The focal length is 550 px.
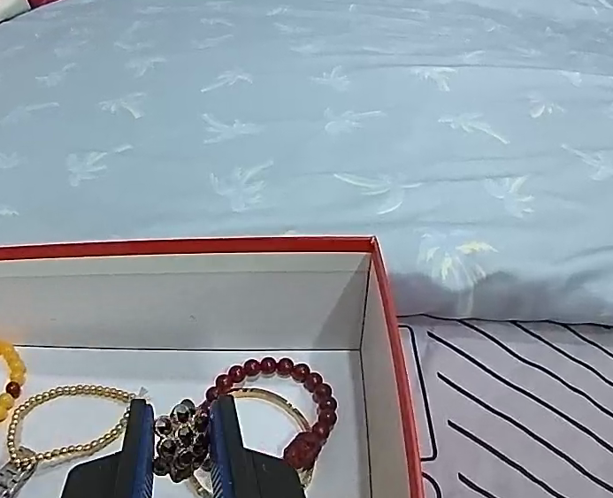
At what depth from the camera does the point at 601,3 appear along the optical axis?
0.78 metres

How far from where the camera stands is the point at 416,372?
0.25m

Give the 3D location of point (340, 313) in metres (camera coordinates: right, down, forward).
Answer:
(0.016, 0.029, 0.247)

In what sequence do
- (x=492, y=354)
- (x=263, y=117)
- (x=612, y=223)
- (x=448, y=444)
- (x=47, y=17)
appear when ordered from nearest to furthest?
1. (x=448, y=444)
2. (x=492, y=354)
3. (x=612, y=223)
4. (x=263, y=117)
5. (x=47, y=17)

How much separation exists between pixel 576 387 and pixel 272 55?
0.39 meters

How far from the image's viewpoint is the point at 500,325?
27.1cm

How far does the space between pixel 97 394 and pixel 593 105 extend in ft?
1.49

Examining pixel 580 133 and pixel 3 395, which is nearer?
pixel 3 395

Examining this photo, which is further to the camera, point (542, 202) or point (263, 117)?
point (263, 117)

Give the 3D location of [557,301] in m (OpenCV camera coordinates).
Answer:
(0.129, 0.024, 0.257)

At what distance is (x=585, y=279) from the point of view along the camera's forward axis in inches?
10.06

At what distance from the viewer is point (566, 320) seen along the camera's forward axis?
0.866 ft

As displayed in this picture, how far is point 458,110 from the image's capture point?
402mm

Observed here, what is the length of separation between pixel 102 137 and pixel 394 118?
8.23 inches

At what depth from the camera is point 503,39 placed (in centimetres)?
57.1

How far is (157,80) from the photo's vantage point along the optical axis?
1.472 feet

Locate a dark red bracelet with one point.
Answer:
(287,383)

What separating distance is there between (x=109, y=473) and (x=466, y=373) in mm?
198

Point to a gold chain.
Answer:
[62,423]
